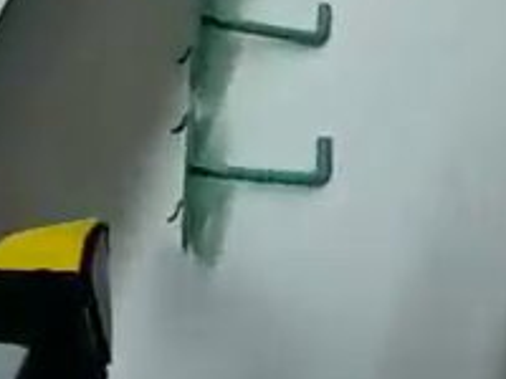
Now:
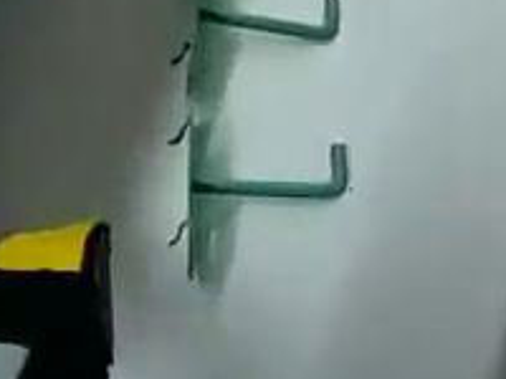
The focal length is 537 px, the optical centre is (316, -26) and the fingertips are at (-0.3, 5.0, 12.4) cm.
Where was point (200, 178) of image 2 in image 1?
[197, 163]
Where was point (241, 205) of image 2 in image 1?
[235, 190]
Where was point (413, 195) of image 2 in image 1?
[407, 192]
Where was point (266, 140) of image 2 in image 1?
[261, 132]
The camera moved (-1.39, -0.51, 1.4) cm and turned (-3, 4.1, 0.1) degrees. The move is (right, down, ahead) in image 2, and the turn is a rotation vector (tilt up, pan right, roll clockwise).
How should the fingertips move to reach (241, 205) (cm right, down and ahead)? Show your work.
In image 1: (235, 190)
Lens distortion: large, but it has little effect on this depth
Without the rotation = (235, 190) rotated by (3, -4.1, -0.1) degrees = (198, 161)
Parallax in y = 161 − 205 = -44 px
Pixels from centre = 161 − (-26) = 187 px
Depth = (focal length × move down − pixels from centre × move ahead) ÷ parallax = (537 × (-0.51) − 187 × 1.4) ÷ (-44) = (-273.87 − 261.8) ÷ (-44) = -535.67 ÷ (-44) = 12.2 cm
Right of the camera ≈ -1.8 cm
Down from the camera ≈ 5.7 cm
Offset = (right, down, depth) − fingertips = (-1.8, 5.7, 12.2) − (-0.3, 5.0, 12.4) = (-1.5, 0.7, -0.2) cm
Between the fingers? yes
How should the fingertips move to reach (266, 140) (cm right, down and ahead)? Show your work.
In image 1: (261, 132)
Lens distortion: small
Without the rotation = (261, 132) rotated by (3, -4.1, -0.1) degrees = (223, 103)
Parallax in x = 223 − 266 = -43 px
Pixels from centre = 223 − 316 = -93 px
Depth = (focal length × move right − pixels from centre × move ahead) ÷ parallax = (537 × (-1.39) − (-93) × 1.4) ÷ (-43) = (-746.43 − (-130.2)) ÷ (-43) = -616.23 ÷ (-43) = 14.3 cm
Right of the camera ≈ -1.4 cm
Down from the camera ≈ 4.6 cm
Offset = (right, down, depth) − fingertips = (-1.4, 4.6, 14.3) − (-0.3, 5.0, 12.4) = (-1.1, -0.4, 1.9) cm
Between the fingers? no
